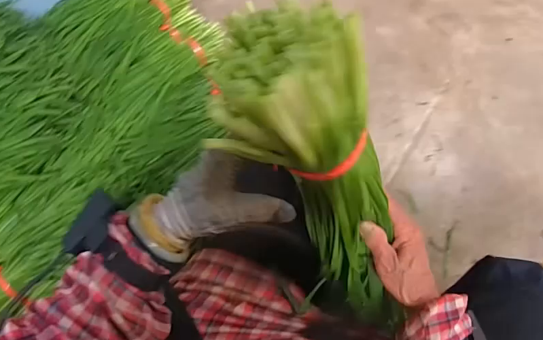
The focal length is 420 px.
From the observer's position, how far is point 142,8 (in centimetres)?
91.2

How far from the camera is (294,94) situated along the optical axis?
0.24 metres

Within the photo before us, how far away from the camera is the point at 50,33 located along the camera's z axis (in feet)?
2.68

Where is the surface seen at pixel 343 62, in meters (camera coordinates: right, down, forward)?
(0.045, -0.067, 0.255)

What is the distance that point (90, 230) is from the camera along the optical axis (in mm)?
360

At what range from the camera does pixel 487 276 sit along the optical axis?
52.7cm

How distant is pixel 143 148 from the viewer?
0.85m

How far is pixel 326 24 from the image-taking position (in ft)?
0.83

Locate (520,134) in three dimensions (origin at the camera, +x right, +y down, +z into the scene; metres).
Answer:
(0.781, -0.093, 1.142)

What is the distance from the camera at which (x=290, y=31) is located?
0.26 m

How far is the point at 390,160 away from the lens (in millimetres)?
1052

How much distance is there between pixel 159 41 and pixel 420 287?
2.588 feet

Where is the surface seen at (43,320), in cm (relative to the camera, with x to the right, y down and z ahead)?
(-20.5, 14.0, 31.9)
